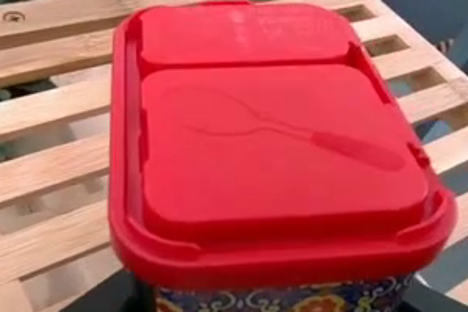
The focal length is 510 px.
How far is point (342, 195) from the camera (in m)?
0.065
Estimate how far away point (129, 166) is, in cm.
7.1
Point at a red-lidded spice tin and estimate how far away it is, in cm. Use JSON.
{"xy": [284, 209], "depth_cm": 6.4}
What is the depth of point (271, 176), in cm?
6.7
